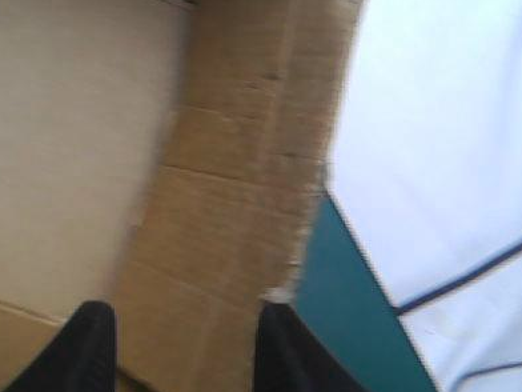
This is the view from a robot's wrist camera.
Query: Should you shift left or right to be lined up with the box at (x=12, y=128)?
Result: The box? left.
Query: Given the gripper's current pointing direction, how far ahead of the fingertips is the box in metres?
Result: 0.189 metres along the approach axis.
